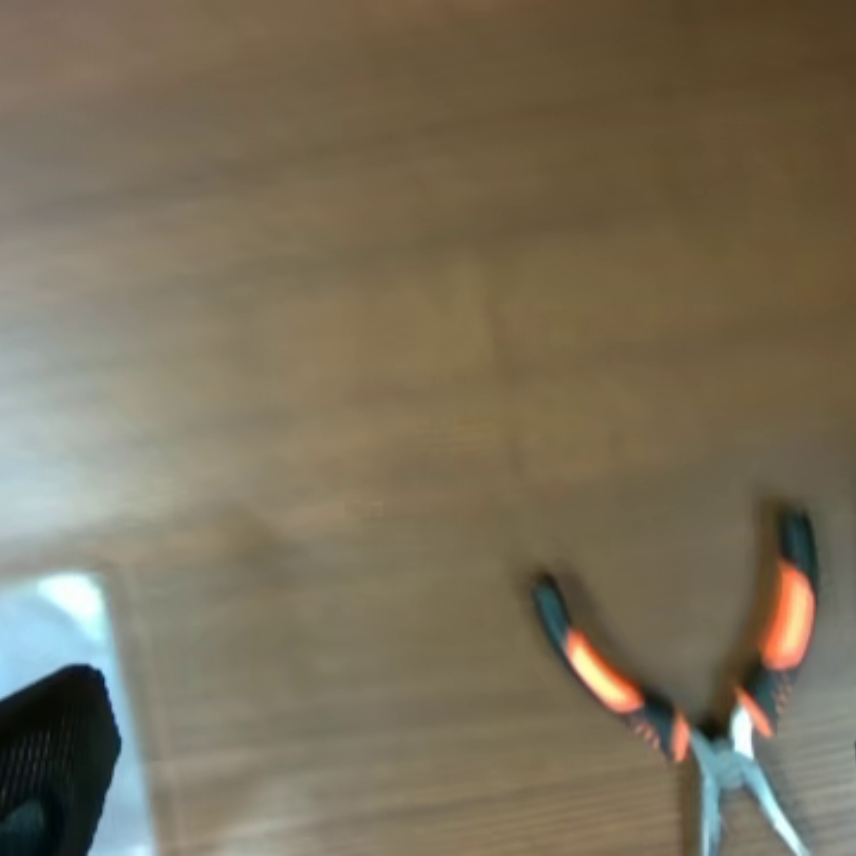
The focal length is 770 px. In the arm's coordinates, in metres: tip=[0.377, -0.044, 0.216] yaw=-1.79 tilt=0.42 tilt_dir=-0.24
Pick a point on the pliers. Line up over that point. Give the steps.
Pliers: pixel (721, 750)
Spot straight below the gripper: (482, 503)
Offset right in the picture ≈ 0.099 m
Offset up in the picture ≈ -0.100 m
Picture right, in the arm's axes = (cos(yaw), sin(yaw)) = (cos(-1.79), sin(-1.79)) = (-0.217, -0.976)
Picture up, in the arm's axes = (-sin(yaw), cos(yaw)) = (0.976, -0.217)
Move = offset right * picture right + offset up * picture up = 0.099 * (-0.217, -0.976) + (-0.100) * (0.976, -0.217) = (-0.119, -0.075) m
Target = tip + move = (0.377, -0.044) + (-0.119, -0.075) = (0.258, -0.119) m
Length of the move = sqrt((-0.119)^2 + (-0.075)^2) = 0.141 m
Already lined up (within 0.02 m)? 0.141 >= 0.02, so no
